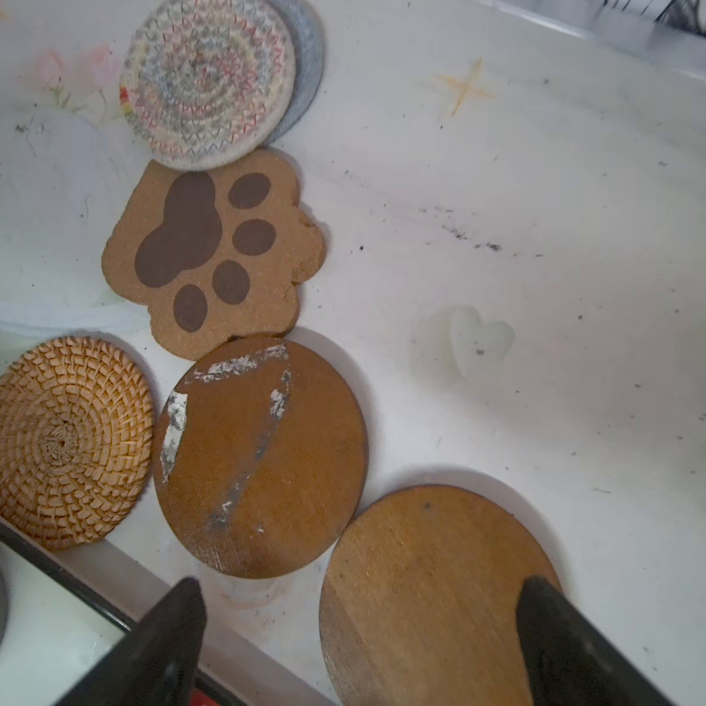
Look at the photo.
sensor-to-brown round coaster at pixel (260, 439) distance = 19.8 centimetres
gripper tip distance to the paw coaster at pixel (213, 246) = 19.0 centimetres
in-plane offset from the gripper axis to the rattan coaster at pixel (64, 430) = 16.1 centimetres left / 3.6 centimetres down
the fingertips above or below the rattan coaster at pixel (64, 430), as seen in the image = below
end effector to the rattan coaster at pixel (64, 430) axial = 12.1 centimetres
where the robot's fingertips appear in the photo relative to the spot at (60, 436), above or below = below
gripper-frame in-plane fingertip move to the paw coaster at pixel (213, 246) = 7.9 centimetres left / 4.8 centimetres up
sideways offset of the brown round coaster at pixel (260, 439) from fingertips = 4.8 centimetres left
